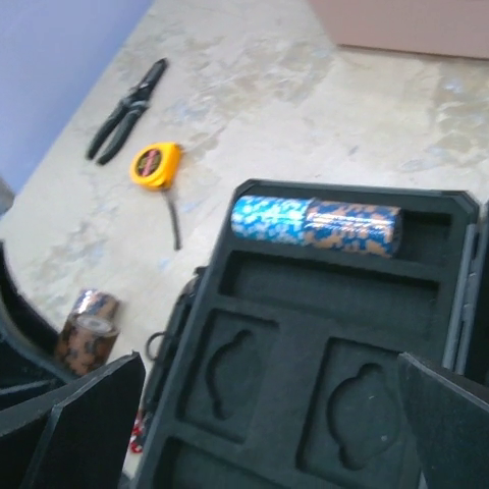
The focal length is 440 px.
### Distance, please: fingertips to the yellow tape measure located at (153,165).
42.5 cm.

